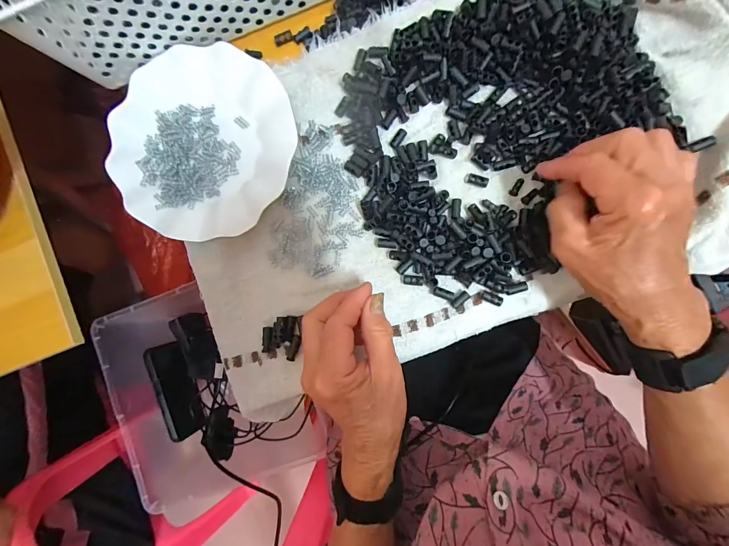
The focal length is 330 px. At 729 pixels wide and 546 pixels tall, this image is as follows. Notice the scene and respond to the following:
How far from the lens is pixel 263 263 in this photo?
32.7 centimetres

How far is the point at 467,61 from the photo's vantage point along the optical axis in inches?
11.84

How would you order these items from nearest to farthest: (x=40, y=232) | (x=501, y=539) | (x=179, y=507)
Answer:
(x=501, y=539), (x=40, y=232), (x=179, y=507)

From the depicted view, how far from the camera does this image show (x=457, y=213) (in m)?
0.310

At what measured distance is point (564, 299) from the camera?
29.8cm

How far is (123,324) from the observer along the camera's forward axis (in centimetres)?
55.5

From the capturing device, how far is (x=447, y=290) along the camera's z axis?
30.9cm

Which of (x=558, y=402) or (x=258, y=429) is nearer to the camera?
(x=558, y=402)

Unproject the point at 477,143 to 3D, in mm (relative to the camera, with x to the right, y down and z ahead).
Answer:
(107, -123, 313)

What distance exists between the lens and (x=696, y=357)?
21.7 cm

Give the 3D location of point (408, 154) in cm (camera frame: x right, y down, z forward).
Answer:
(4.2, -11.2, 31.3)

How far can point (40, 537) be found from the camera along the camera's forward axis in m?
0.372

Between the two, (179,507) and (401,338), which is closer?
(401,338)

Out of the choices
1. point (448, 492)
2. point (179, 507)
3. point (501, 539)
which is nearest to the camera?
point (501, 539)

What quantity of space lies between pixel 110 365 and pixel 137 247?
0.264 metres

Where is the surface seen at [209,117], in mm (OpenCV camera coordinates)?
(-156, -157, 335)

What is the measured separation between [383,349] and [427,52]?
26.8 centimetres

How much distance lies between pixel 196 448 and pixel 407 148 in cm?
64.9

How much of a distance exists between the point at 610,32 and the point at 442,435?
1.330 ft

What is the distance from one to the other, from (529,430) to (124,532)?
0.561 meters

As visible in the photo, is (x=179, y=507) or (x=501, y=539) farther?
(x=179, y=507)

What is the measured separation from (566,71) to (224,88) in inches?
12.46

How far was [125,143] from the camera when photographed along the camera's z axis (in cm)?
32.6
